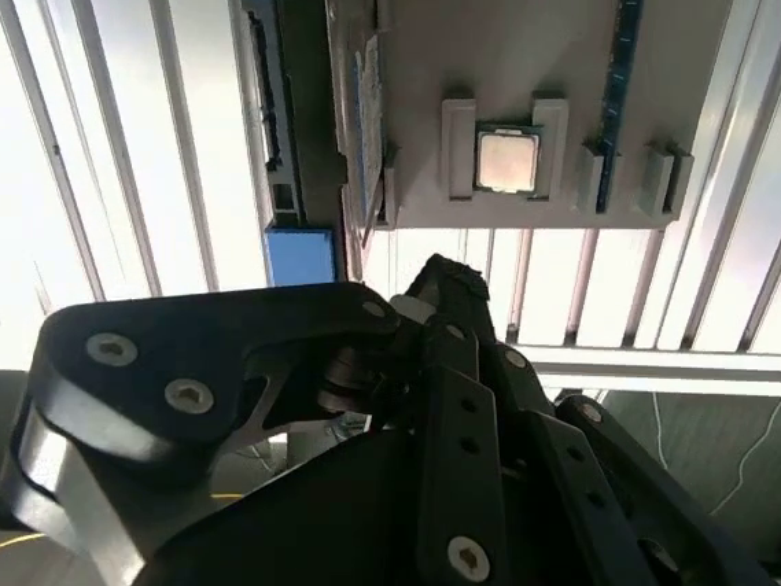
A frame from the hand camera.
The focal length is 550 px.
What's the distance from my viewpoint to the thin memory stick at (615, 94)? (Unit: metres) The depth is 0.267 m.
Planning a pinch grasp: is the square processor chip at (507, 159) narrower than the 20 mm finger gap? No
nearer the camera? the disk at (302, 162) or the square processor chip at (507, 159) The disk, I think.
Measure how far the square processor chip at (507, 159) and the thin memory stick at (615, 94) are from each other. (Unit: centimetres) I get 6.1 cm.
